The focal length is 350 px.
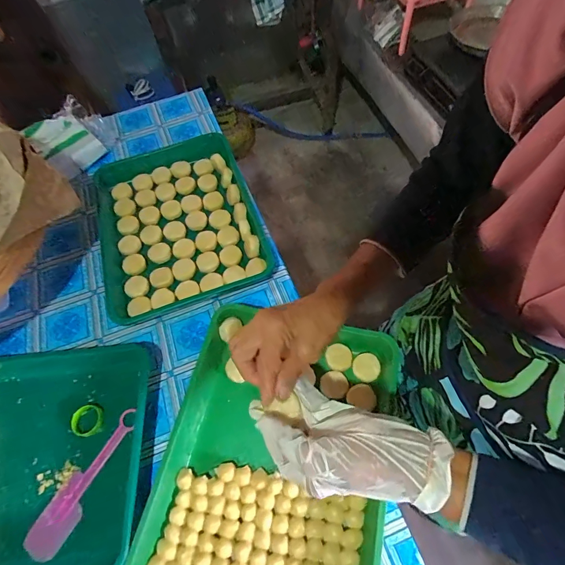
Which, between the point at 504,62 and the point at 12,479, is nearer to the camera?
the point at 504,62

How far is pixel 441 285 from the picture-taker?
18.54 inches

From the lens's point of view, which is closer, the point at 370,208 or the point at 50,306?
the point at 50,306

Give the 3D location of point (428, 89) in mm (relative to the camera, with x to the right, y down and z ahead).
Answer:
(506, -671, 1200)

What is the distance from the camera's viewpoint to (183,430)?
0.484m

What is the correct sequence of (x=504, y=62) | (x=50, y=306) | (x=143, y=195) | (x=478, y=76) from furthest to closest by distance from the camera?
(x=478, y=76) > (x=143, y=195) > (x=50, y=306) > (x=504, y=62)

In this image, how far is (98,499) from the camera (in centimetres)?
46.9

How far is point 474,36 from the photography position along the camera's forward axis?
45.72 inches

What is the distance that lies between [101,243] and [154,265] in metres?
0.133

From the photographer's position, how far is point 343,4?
54.59 inches

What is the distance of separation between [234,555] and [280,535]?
5.8cm

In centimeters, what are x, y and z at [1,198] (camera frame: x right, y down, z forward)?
(-46.6, -14.0, 57.6)

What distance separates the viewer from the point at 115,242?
655mm

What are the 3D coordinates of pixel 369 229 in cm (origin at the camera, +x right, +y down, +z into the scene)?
(40.2, -24.9, 162.7)

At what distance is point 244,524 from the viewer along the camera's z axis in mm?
441

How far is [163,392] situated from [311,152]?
1.510 metres

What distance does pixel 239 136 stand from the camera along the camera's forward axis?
1639 millimetres

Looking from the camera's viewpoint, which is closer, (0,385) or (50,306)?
(0,385)

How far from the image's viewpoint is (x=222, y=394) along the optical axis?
0.518 meters

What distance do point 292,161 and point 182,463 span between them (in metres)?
1.519

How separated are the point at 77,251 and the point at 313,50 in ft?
4.585

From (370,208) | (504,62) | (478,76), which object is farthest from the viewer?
(370,208)

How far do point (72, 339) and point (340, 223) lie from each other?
4.134 feet
